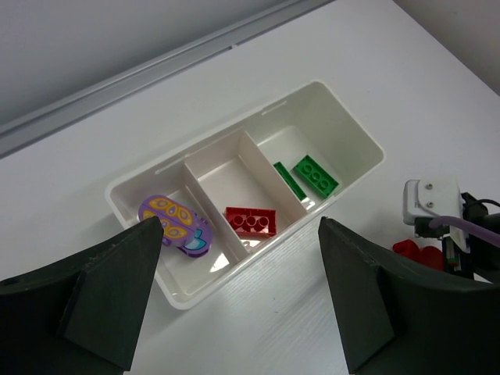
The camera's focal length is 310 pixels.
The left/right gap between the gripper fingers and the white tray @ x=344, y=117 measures 13cm to the right.
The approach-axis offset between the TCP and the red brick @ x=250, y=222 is 14cm.
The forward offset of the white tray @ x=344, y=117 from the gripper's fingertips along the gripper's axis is 24cm.
